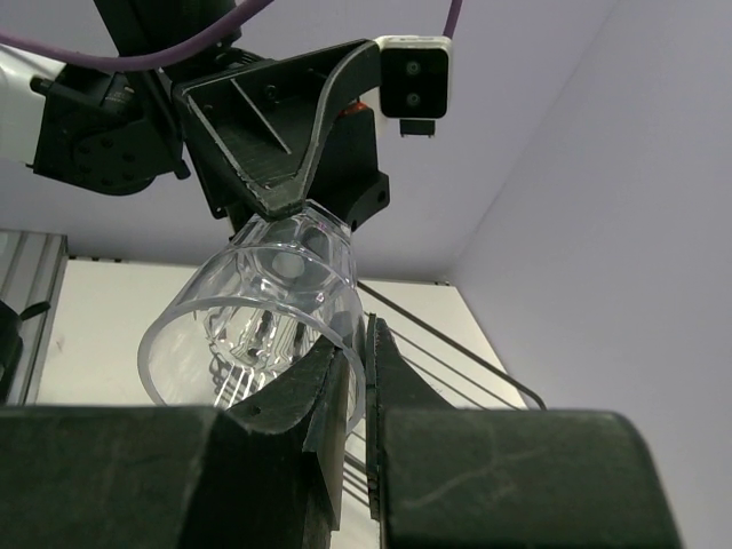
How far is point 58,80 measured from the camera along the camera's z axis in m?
0.249

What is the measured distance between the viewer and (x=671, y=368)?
1.884ft

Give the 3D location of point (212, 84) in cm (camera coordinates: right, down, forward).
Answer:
(-6.9, -8.0, 19.0)

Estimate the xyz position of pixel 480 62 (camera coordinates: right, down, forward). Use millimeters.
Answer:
(161, -321, 683)

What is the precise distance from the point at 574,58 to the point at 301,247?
2.520 ft

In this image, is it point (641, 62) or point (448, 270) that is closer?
point (641, 62)

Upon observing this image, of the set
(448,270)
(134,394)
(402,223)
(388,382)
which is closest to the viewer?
(388,382)

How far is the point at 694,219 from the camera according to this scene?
563mm

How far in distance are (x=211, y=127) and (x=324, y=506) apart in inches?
6.01

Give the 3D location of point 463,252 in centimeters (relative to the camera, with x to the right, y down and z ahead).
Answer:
(18.8, -4.2, 95.8)

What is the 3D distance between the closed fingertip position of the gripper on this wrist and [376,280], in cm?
73.8

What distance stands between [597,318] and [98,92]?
26.30 inches

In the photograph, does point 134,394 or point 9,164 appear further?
point 9,164

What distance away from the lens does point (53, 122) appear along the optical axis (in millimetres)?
250

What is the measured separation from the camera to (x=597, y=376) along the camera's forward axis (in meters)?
0.665

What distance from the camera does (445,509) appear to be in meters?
0.029

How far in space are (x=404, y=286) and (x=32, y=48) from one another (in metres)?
0.710

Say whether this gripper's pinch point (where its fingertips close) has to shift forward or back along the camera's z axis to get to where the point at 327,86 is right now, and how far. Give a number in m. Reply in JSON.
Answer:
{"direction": "forward", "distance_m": 0.046}

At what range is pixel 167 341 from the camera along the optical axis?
0.126m

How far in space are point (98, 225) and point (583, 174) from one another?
754 mm

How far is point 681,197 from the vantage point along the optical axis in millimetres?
579

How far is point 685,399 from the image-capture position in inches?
21.97

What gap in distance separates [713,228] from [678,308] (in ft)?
0.350

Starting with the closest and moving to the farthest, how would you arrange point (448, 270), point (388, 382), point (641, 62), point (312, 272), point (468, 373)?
point (388, 382) → point (312, 272) → point (641, 62) → point (468, 373) → point (448, 270)

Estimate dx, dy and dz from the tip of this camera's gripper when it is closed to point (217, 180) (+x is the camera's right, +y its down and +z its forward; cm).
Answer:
(-7.0, -6.2, 6.5)

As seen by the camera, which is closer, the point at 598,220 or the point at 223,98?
the point at 223,98

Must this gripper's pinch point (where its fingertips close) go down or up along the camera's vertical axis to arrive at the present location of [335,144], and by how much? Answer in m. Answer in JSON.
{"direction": "up", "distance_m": 0.084}
